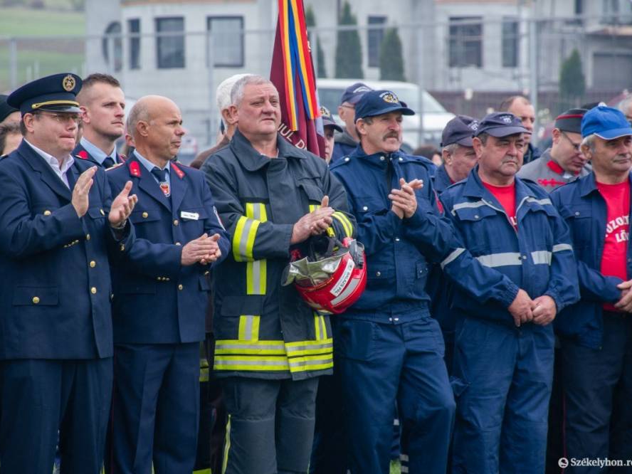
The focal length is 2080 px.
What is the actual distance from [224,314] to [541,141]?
59.7ft

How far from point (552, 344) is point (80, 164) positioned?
3431 mm

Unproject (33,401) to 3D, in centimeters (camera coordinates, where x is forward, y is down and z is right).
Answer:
(1014, 80, -138)

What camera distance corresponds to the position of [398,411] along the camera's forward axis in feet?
40.9

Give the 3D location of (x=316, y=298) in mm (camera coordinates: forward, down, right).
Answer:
(11281, 334, 2)

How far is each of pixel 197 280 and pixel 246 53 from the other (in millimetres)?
27994

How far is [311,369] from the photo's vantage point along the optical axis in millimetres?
11469

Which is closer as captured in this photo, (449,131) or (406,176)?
(406,176)

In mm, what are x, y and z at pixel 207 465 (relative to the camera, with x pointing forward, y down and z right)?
(13154, 1444, -687)

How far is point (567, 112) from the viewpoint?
15661mm

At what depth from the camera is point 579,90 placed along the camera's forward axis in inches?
1273

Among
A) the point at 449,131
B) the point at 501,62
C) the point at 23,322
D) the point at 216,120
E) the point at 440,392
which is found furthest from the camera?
the point at 501,62

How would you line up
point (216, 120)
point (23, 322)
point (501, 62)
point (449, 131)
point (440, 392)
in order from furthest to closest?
point (501, 62), point (216, 120), point (449, 131), point (440, 392), point (23, 322)

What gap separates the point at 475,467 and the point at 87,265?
3.14 m

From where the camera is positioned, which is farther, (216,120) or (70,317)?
(216,120)

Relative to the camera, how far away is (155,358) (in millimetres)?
11068

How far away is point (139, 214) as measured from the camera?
443 inches

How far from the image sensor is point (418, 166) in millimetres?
13080

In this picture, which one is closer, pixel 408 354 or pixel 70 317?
pixel 70 317

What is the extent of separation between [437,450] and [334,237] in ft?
4.95

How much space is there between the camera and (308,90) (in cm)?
1365

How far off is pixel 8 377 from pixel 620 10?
48.7 m

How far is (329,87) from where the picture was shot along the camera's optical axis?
37532 mm
